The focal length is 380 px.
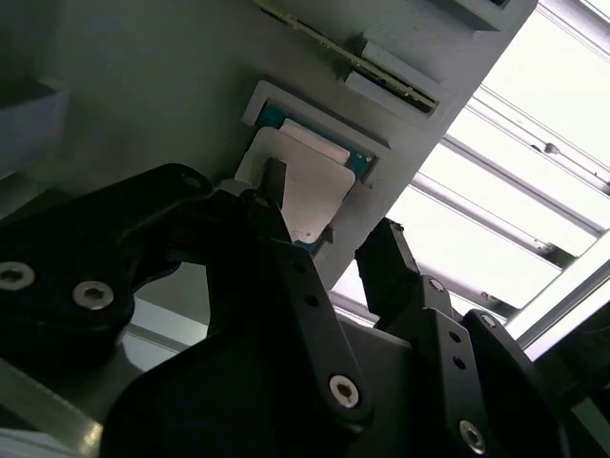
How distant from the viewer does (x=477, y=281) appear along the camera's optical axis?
19.9 cm

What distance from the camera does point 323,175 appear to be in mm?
149

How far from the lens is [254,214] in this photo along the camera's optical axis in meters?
0.104

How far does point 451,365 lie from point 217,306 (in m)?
0.057

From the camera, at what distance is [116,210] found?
0.273 feet

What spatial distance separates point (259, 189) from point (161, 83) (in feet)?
0.221

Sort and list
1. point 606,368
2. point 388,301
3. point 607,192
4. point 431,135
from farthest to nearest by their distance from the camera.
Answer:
1. point 606,368
2. point 607,192
3. point 431,135
4. point 388,301

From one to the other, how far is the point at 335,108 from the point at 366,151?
0.021 meters

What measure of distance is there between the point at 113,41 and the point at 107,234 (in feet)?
0.332

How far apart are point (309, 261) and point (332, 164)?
66 millimetres

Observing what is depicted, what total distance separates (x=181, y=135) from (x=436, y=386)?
0.436 ft

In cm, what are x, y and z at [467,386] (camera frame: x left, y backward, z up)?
(-3.4, -7.8, -3.3)

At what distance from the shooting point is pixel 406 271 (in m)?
0.125

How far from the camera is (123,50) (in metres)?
0.142

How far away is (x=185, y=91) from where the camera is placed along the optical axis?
0.487ft

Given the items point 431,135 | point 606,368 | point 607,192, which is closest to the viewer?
point 431,135

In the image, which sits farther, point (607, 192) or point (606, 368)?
point (606, 368)

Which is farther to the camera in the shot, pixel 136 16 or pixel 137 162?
pixel 137 162

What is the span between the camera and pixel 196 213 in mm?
103

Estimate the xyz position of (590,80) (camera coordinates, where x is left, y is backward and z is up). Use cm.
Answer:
(-11.6, -15.1, 5.9)

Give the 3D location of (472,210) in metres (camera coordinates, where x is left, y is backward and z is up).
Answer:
(-0.081, -0.180, 0.008)

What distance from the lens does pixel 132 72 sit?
145 mm

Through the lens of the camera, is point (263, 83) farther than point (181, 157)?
No
